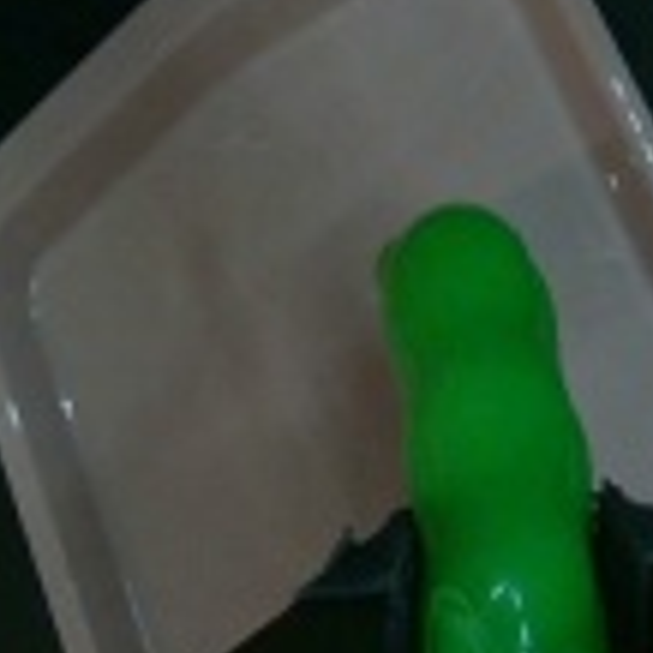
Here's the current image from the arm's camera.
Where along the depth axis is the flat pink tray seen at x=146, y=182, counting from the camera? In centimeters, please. I'd estimate 22.8 cm.
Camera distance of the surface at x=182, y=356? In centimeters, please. It's about 21.8 cm away.
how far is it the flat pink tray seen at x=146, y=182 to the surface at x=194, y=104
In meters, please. Best guess: 0.018 m.
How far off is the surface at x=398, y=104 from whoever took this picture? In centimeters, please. Somewhere near 21.6 cm.
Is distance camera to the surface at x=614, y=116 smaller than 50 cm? Yes
